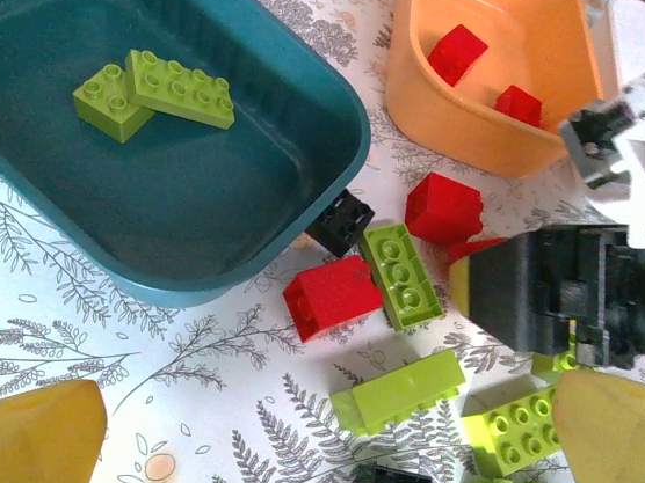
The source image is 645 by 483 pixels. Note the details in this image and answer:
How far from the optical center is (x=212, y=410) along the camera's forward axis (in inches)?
8.70

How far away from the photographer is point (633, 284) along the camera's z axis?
19.7cm

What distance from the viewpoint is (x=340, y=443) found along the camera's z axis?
0.770ft

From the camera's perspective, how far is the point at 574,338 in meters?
0.21

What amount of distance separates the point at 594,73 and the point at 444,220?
19.1 cm

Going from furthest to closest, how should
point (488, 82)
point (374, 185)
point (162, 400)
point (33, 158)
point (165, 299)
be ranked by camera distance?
point (488, 82) → point (374, 185) → point (33, 158) → point (162, 400) → point (165, 299)

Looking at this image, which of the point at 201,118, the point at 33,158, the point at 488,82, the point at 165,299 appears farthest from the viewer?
the point at 488,82

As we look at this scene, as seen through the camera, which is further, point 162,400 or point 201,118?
point 201,118

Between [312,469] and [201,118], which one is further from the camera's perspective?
[201,118]

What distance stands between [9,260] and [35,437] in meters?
0.18

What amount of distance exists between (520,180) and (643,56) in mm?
259

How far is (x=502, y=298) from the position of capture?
0.23 m

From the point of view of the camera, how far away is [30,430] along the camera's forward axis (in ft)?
0.24

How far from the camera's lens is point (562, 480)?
0.27 meters

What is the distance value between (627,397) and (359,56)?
1.117 feet

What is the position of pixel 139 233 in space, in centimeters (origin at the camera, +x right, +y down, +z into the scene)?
(-9.9, -0.4, 24.3)

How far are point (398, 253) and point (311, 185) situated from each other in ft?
0.23

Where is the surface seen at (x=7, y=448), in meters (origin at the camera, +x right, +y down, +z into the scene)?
(-0.048, 0.031, 0.068)

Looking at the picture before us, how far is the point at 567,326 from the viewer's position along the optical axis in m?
0.22

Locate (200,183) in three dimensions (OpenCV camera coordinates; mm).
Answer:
(-72, -34, 266)

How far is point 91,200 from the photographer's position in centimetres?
24.1

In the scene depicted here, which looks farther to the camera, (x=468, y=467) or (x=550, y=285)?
(x=468, y=467)

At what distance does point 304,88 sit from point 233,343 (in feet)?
0.50
